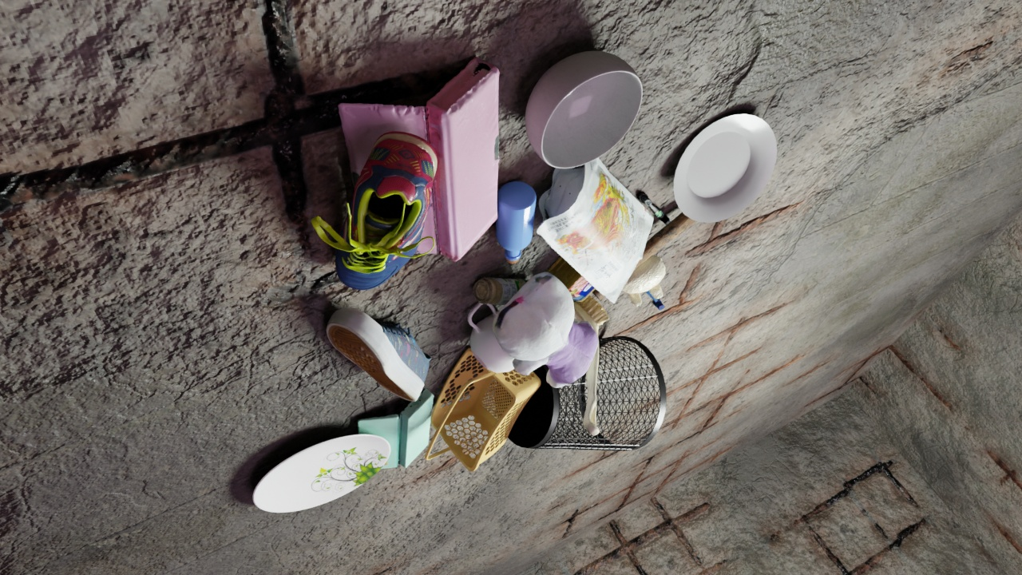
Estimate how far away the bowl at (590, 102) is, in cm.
80.4
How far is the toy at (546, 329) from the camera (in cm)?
106.9
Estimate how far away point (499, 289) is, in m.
1.047
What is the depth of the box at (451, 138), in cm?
78.1
